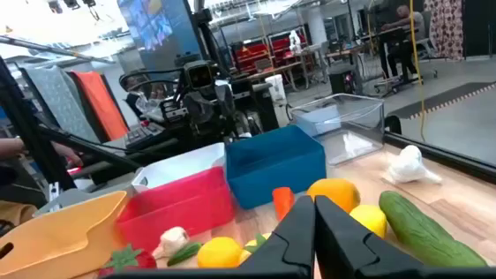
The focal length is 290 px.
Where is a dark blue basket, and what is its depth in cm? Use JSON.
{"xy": [289, 148], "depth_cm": 75.6}
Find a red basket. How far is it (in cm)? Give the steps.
Position in the image: (189, 203)
Edge pixels: (121, 232), (229, 190)
Size in pixels = sqrt((229 - 121)^2 + (232 - 190)^2) = 116 px
Physical size ≈ 17.6 cm
Depth = focal length * physical size / size in pixels = 290 * 17.6 / 116 = 44.0 cm
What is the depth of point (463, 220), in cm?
34.7
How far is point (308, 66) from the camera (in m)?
4.518
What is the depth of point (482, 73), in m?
4.123
